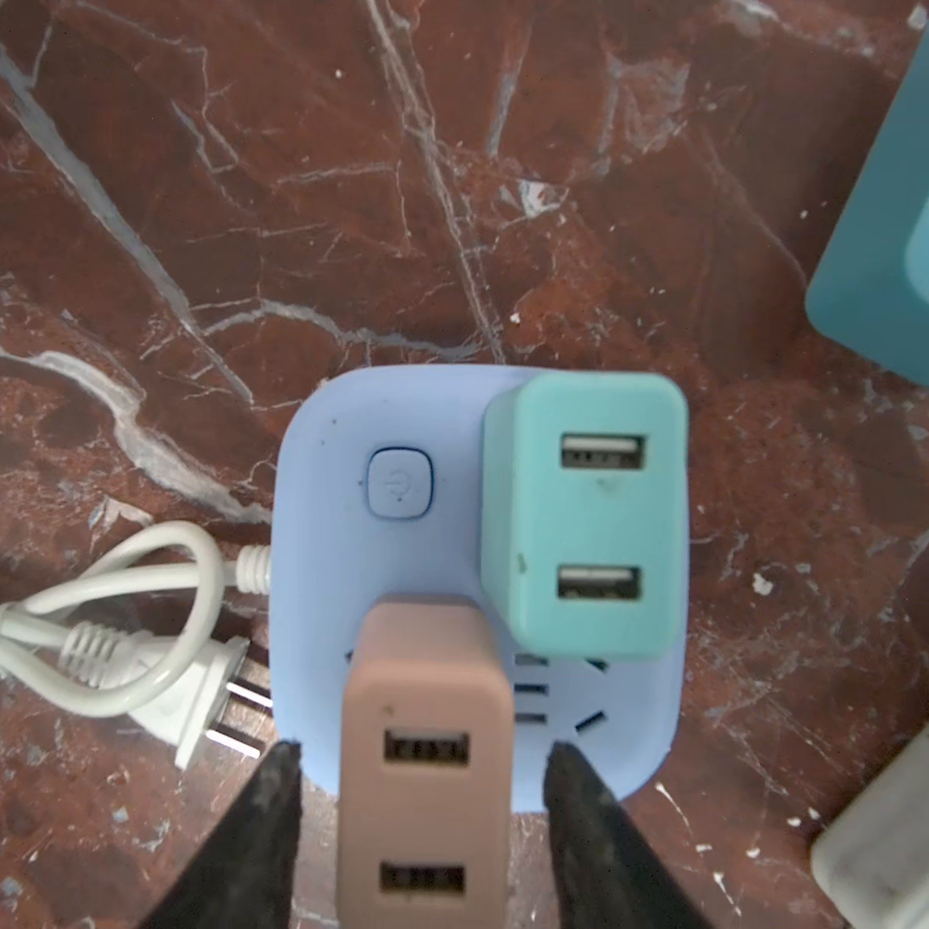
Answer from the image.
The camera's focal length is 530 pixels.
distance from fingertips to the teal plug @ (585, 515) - 54mm
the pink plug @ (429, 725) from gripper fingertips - 24mm
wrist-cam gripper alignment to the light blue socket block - left by 21mm, then up by 4mm
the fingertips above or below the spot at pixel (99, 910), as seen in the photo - above
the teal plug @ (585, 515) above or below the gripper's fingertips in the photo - above
